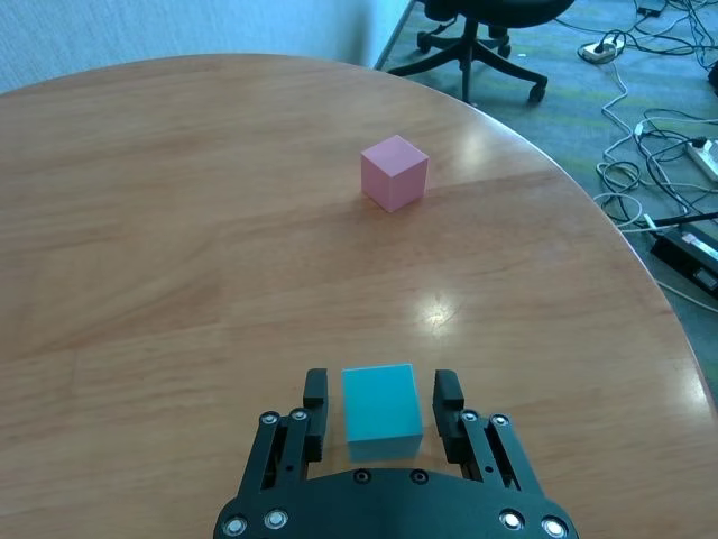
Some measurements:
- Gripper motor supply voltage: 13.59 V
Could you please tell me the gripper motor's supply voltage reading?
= It is 13.59 V.
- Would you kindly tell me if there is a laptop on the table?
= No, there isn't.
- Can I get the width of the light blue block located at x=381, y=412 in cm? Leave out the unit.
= 2.9
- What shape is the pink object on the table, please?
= The pink object is shaped like a cube.
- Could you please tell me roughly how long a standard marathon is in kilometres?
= About 42.2 kilometres.
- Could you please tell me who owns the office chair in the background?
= Sorry, I can't tell from the photo.
